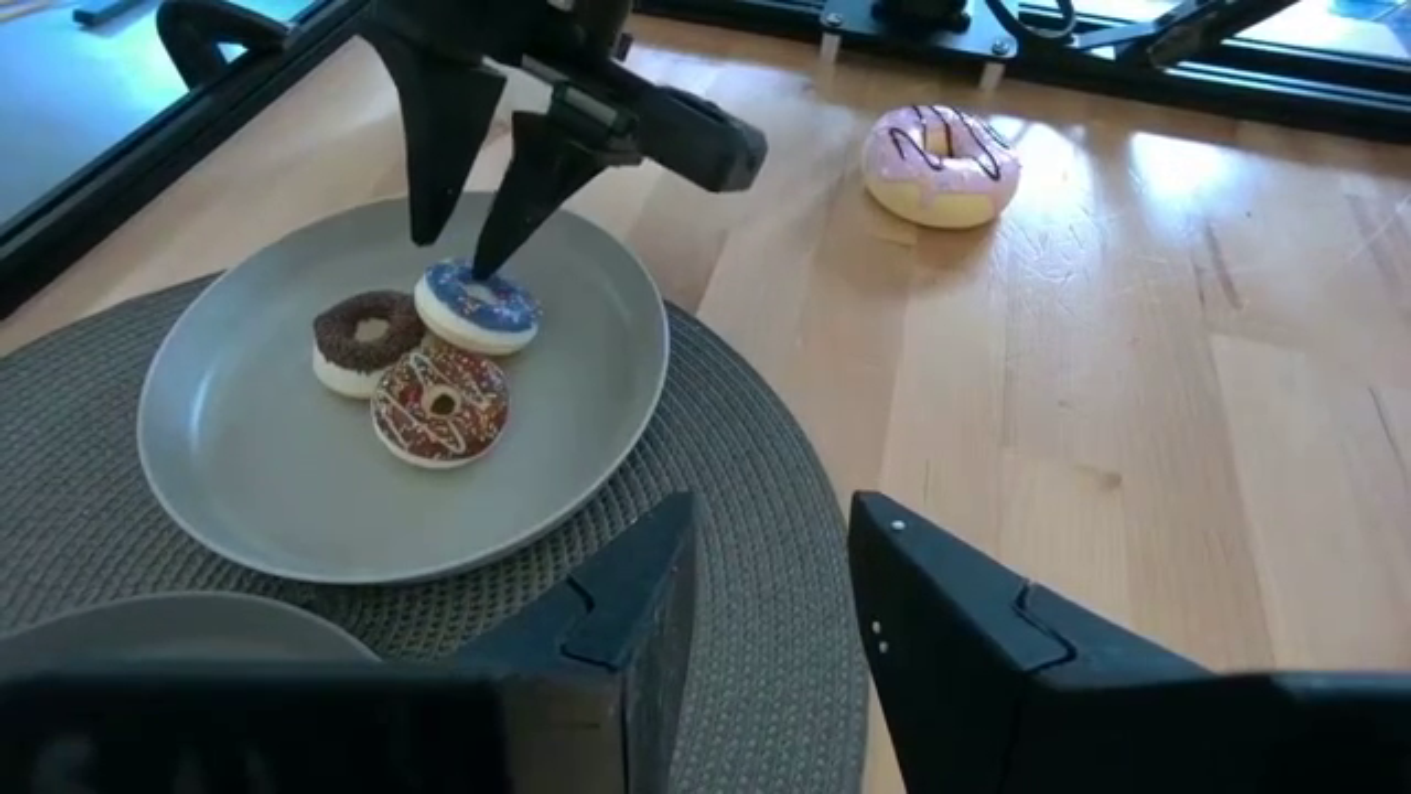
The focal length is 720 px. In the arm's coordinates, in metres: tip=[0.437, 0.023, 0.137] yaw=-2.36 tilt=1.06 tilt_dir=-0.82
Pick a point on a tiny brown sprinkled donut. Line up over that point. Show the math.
Tiny brown sprinkled donut: pixel (444, 389)
Going straight down, the gripper lands at: (723, 767)
Gap right in the image ≈ -0.105 m
Gap up in the image ≈ 0.120 m
Image right, in the arm's axes = (cos(yaw), sin(yaw)) = (cos(-2.36), sin(-2.36)) = (-0.710, -0.704)
Image up, in the arm's axes = (-sin(yaw), cos(yaw)) = (0.704, -0.710)
Move = gap right * image right + gap up * image up = -0.105 * (-0.710, -0.704) + 0.120 * (0.704, -0.710) = (0.159, -0.011) m
Goal = tip + move = (0.437, 0.023) + (0.159, -0.011) = (0.596, 0.012) m
Distance to move = sqrt(0.159^2 + (-0.011)^2) = 0.159 m
Lined up to begin with (within 0.02 m)? 0.159 >= 0.02, so no
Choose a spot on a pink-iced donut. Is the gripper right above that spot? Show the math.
Pink-iced donut: pixel (938, 157)
Going straight down, the gripper lands at: (723, 767)
Gap right in the image ≈ 0.110 m
Gap up in the image ≈ 0.280 m
Image right, in the arm's axes = (cos(yaw), sin(yaw)) = (cos(-2.36), sin(-2.36)) = (-0.710, -0.704)
Image up, in the arm's axes = (-sin(yaw), cos(yaw)) = (0.704, -0.710)
Move = gap right * image right + gap up * image up = 0.110 * (-0.710, -0.704) + 0.280 * (0.704, -0.710) = (0.119, -0.276) m
Goal = tip + move = (0.437, 0.023) + (0.119, -0.276) = (0.556, -0.253) m
Distance to move = sqrt(0.119^2 + (-0.276)^2) = 0.301 m
Lined up (within 0.02 m)? 0.301 >= 0.02, so no
